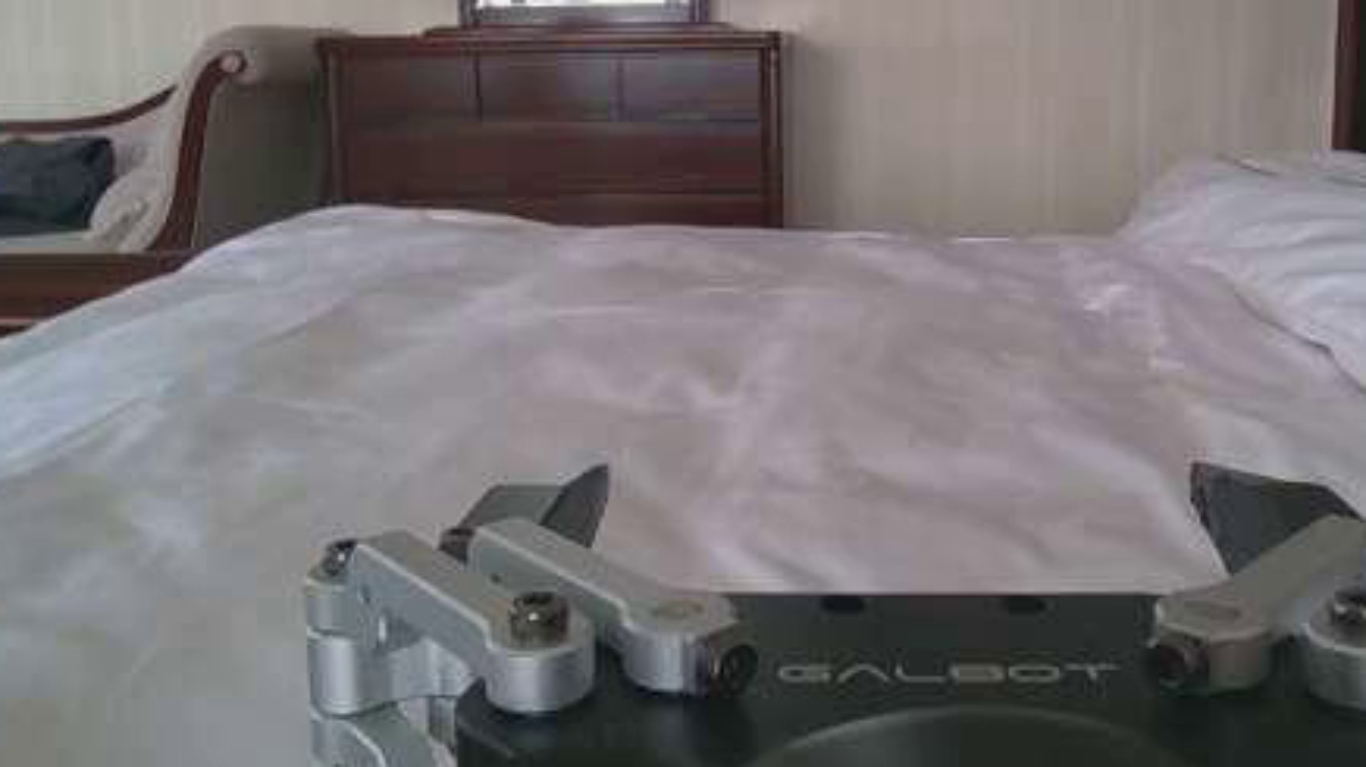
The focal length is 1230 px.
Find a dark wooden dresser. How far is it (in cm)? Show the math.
Position in the image: (562, 126)
Edge pixels: (330, 125), (778, 125)
Size in pixels = 778 - 330 = 448 px
Actual size ≈ 112.9 cm
Distance from the camera = focal length · actual size / size in pixels = 1230 · 112.9 / 448 = 310.0 cm
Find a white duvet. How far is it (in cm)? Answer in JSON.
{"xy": [95, 496], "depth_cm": 63.9}
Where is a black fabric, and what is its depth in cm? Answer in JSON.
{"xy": [26, 183], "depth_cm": 300.8}
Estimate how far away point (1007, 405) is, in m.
0.795
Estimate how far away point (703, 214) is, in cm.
310.3
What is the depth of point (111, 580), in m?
0.549
